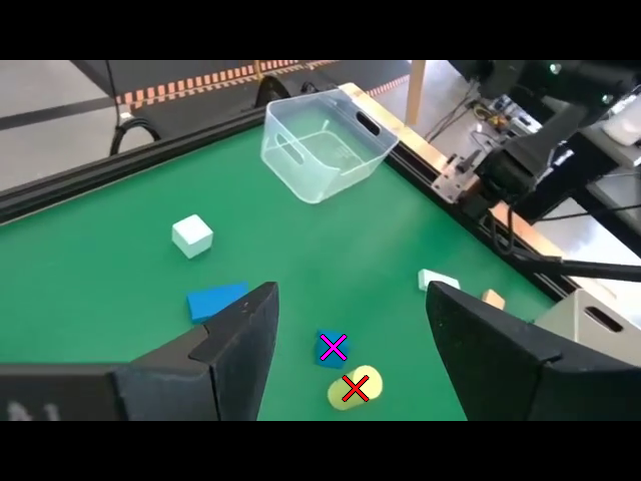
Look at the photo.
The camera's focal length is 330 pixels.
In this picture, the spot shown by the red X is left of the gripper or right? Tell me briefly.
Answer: Should be right.
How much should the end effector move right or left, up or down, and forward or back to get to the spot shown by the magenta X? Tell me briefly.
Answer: 0mm left, 167mm down and 190mm forward.
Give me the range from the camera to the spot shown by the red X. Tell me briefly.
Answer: It's 285mm away.
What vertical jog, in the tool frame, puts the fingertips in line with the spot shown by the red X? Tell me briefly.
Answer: I'd say 162mm down.
